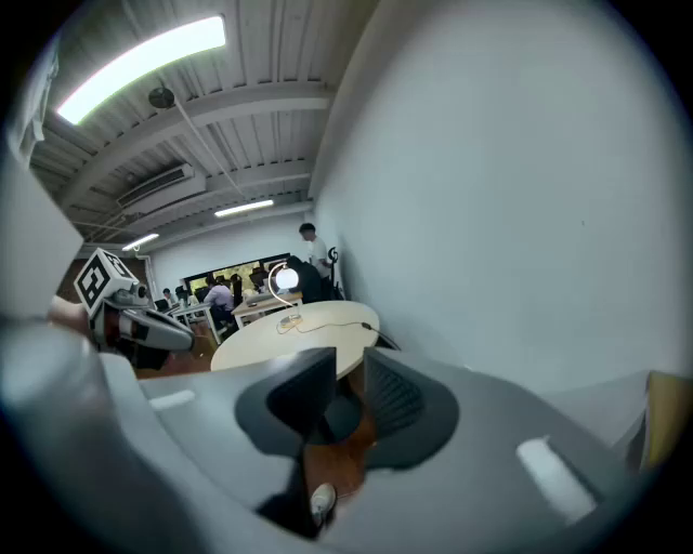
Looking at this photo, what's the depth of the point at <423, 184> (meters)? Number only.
0.76
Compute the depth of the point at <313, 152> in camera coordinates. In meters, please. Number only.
2.64
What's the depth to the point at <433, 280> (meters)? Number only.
0.87
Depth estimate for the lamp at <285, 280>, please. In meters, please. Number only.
0.96
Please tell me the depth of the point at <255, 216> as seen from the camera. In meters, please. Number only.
3.78
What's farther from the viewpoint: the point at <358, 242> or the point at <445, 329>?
point at <358, 242>
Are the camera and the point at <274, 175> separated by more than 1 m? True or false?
true
